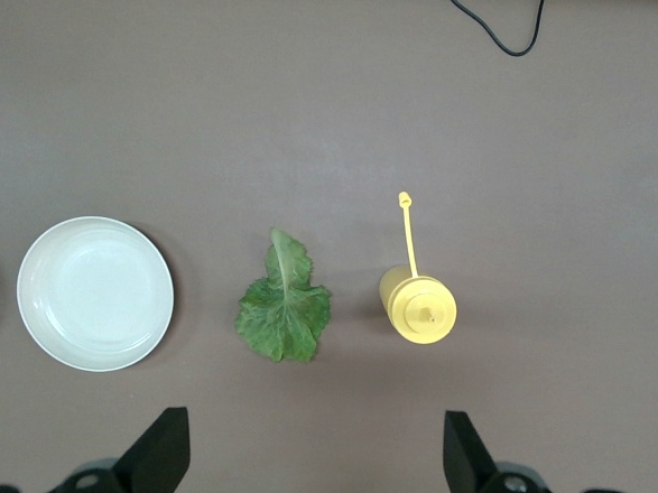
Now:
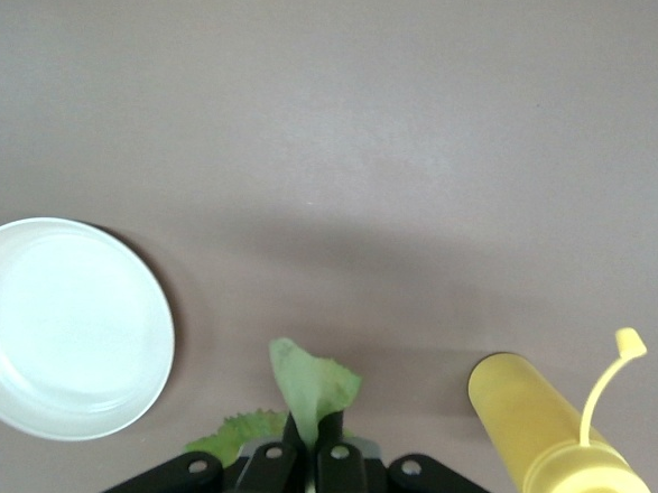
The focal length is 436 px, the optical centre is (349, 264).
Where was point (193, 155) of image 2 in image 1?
[172, 165]
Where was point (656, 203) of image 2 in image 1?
[477, 149]
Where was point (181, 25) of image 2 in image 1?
[155, 85]
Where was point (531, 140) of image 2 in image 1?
[387, 122]
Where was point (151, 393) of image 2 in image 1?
[160, 330]
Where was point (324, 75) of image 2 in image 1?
[249, 102]
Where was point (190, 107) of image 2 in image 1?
[166, 134]
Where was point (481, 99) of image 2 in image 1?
[350, 101]
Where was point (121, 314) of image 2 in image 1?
[135, 278]
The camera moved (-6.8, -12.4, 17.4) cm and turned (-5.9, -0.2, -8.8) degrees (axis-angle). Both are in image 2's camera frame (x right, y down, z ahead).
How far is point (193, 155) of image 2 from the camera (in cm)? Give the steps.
Same point in image 1: (172, 165)
Lens distortion: small
With the camera's turn undone = (172, 165) rotated by (5.9, 0.2, 8.8) degrees = (189, 90)
Disparity in y = 90 - 155 = -65 px
Pixels from centre = 90 - 264 = -174 px
Depth = (focal length × move down - pixels from centre × move ahead) / disparity = (436 × (-12.4) - (-174) × 17.4) / (-65) = (-5406.4 - (-3027.6)) / (-65) = -2378.8 / (-65) = 36.6 cm
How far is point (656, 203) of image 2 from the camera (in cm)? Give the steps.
Same point in image 1: (477, 149)
Lens distortion: small
With the camera's turn undone = (477, 149) rotated by (5.9, 0.2, 8.8) degrees = (503, 122)
Disparity in x = 503 - 656 = -153 px
Pixels from centre = 503 - 349 = 154 px
Depth = (focal length × move right - pixels from centre × move ahead) / disparity = (436 × (-6.8) - 154 × 17.4) / (-153) = (-2964.8 - 2679.6) / (-153) = -5644.4 / (-153) = 36.9 cm
